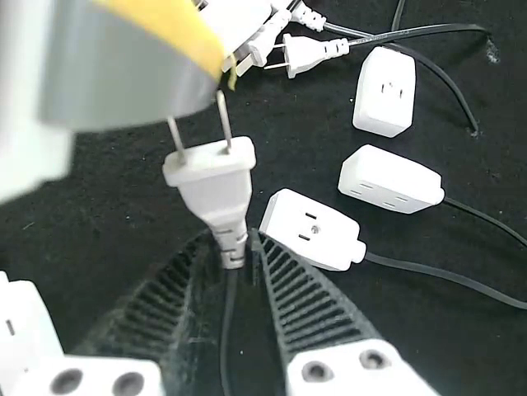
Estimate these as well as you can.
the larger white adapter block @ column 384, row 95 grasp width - 3.2 centimeters
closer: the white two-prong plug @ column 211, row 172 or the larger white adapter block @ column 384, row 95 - the white two-prong plug
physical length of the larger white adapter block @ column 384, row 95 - 5.0 centimeters
